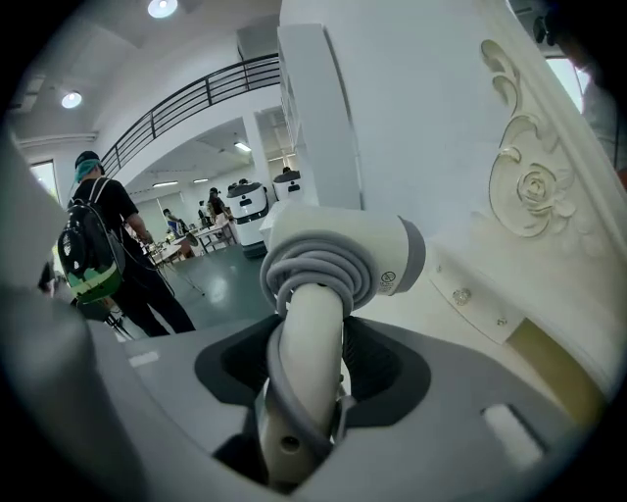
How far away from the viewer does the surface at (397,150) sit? about 0.410 m
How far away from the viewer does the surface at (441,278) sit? about 0.203 m
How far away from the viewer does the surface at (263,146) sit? about 2.356 m
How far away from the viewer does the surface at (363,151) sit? about 0.627 m
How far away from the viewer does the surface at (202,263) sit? about 2.606 m
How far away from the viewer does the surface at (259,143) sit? about 2.281 m
